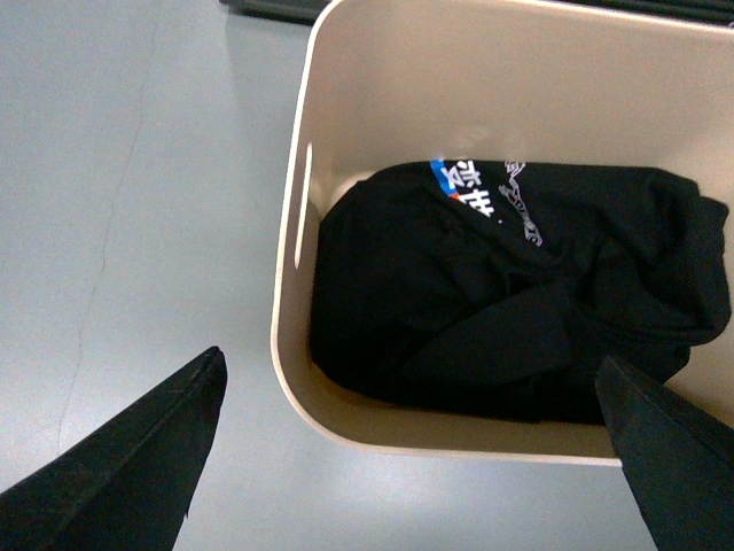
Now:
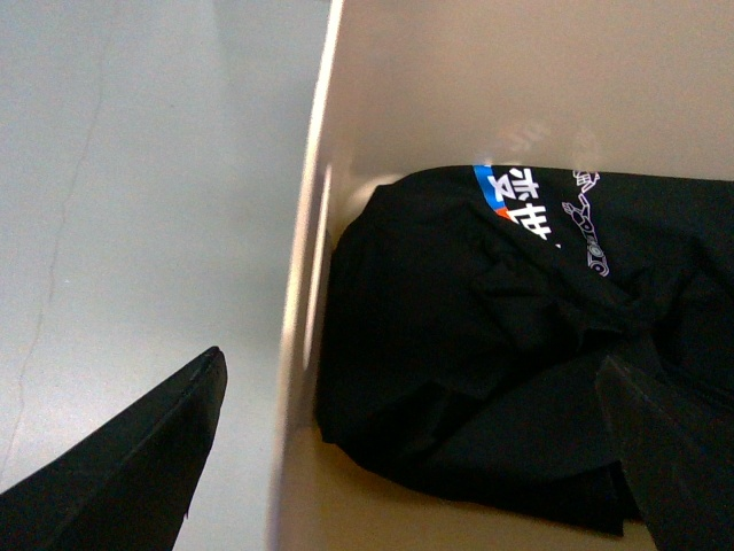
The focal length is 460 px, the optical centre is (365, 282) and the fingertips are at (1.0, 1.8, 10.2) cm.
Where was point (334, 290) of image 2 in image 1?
[321, 257]
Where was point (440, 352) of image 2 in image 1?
[404, 299]
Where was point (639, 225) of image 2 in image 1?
[558, 202]
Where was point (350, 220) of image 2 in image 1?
[334, 209]
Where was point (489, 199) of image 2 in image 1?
[443, 186]
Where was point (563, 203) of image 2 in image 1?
[500, 187]
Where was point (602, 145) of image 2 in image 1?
[527, 141]
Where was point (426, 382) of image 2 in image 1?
[392, 320]
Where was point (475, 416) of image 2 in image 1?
[429, 342]
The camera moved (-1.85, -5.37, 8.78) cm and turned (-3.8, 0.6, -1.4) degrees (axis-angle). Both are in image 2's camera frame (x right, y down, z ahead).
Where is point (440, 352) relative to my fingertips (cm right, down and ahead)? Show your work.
Same point in image 1: (404, 299)
Lens distortion: small
Corrected for the turn = (404, 299) rotated by (3.8, -0.6, 1.4) degrees = (399, 269)
Disparity in y = 269 - 352 = -83 px
Pixels from centre = 269 - 282 = -13 px
Depth = (focal length * move down - pixels from centre * move ahead) / disparity = (460 * (-5.37) - (-13) * 8.78) / (-83) = (-2470.2 - (-114.14)) / (-83) = -2356.06 / (-83) = 28.4 cm
Right of the camera = (x - centre x) * depth / focal length = (440 - 365) * 28.4 / 460 = 4.6 cm
Down from the camera = (y - centre y) * depth / focal length = (352 - 282) * 28.4 / 460 = 4.3 cm
Offset = (right, down, depth) - fingertips = (4.6, 4.3, 28.4) - (1.0, 1.8, 10.2) = (3.6, 2.5, 18.2) cm
Between the fingers? no
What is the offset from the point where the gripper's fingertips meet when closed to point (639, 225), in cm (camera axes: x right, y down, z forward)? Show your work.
Same point in image 1: (558, 202)
Lens distortion: small
Corrected for the turn = (558, 202) rotated by (3.8, -0.6, 1.4) degrees = (557, 175)
Disparity in x = 557 - 639 = -82 px
Pixels from centre = 557 - 365 = 192 px
Depth = (focal length * move right - pixels from centre * move ahead) / disparity = (460 * (-1.85) - 192 * 8.78) / (-82) = (-851 - 1685.76) / (-82) = -2536.76 / (-82) = 30.9 cm
Right of the camera: about 18.6 cm
Down from the camera: about -3.9 cm
Offset = (right, down, depth) - fingertips = (18.6, -3.9, 30.9) - (1.0, 1.8, 10.2) = (17.6, -5.7, 20.7) cm
Between the fingers? no
